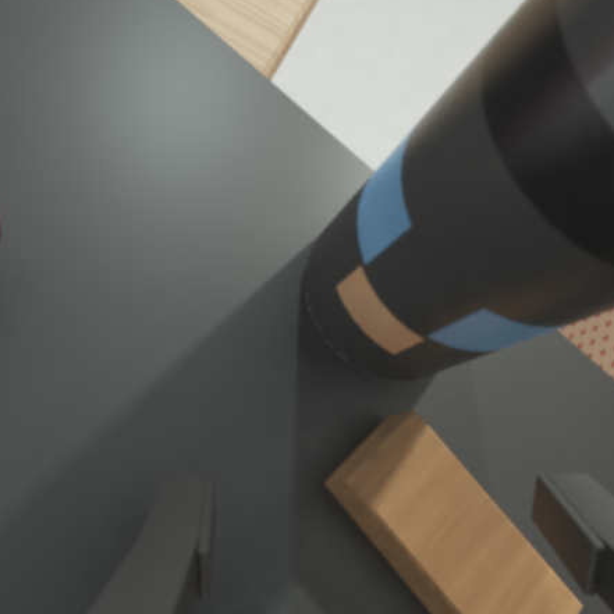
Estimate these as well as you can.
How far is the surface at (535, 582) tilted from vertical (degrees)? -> about 90°
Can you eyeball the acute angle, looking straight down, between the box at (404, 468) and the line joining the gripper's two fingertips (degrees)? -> about 49°
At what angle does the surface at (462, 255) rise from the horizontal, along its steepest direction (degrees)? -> about 90°
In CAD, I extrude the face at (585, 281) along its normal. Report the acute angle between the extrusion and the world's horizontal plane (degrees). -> about 0°
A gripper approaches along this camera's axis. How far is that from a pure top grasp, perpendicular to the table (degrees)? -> about 26°
